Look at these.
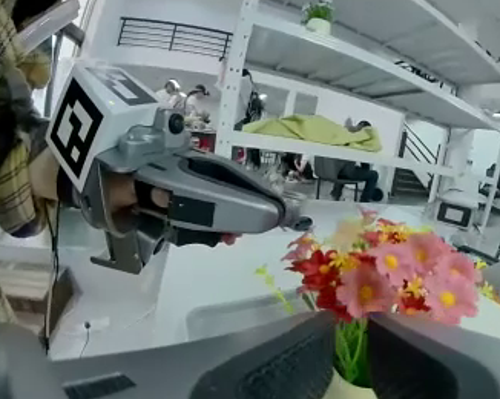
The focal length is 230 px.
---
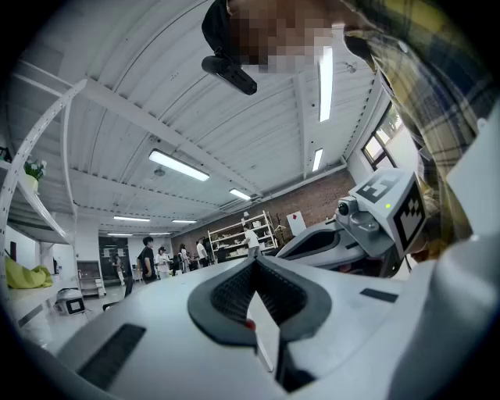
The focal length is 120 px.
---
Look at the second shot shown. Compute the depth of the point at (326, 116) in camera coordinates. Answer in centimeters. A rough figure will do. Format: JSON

{"result_cm": 156}

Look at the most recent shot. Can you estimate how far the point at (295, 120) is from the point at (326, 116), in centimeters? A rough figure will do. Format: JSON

{"result_cm": 61}

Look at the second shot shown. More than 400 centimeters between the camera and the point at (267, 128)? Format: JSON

{"result": false}

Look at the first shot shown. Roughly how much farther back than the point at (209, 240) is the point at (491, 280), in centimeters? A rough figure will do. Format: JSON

{"result_cm": 32}

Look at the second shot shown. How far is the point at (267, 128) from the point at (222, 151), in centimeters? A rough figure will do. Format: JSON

{"result_cm": 100}

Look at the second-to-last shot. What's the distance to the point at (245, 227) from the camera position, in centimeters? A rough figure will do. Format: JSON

{"result_cm": 18}

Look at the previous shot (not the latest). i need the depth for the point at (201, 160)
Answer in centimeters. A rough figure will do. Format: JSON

{"result_cm": 21}

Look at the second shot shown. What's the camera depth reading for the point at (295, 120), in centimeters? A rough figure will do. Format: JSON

{"result_cm": 198}

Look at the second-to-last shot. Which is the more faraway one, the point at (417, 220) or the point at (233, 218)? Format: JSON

{"result": "point at (417, 220)"}

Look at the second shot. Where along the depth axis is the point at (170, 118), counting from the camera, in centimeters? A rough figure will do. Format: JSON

{"result_cm": 129}

